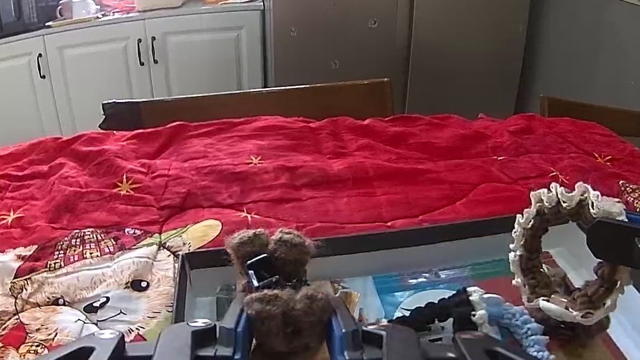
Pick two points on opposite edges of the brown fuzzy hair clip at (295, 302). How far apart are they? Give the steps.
True span: about 2.8 cm
Endpoints: (245, 311), (329, 296)
Span in pixels = sqrt((329 - 245)^2 + (311 - 296)^2) = 85 px
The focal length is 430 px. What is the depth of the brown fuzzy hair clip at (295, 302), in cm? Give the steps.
Distance = focal length * true span / span in pixels = 430 * 2.8 / 85 = 14.2 cm
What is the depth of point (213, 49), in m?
1.59
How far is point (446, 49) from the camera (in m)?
1.30
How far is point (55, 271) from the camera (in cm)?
30.1
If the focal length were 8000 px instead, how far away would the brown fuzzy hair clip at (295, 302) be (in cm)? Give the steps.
Distance = focal length * true span / span in pixels = 8000 * 2.8 / 85 = 263.5 cm
